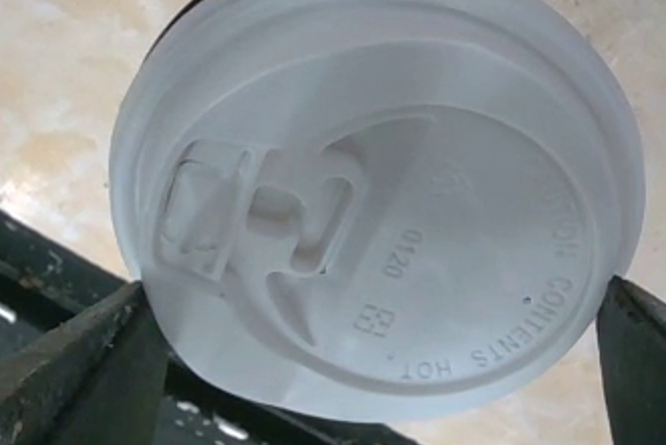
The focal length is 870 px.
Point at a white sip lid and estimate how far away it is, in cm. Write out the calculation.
Pixel: (379, 145)
Edge pixels: (111, 186), (642, 186)
Span in pixels = 642 - 111 = 531 px
Real span ~ 8.6 cm
Distance = focal length * real span / span in pixels = 870 * 8.6 / 531 = 14.1 cm
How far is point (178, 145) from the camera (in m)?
0.13
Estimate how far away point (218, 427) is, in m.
0.32
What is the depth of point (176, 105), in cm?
12.9
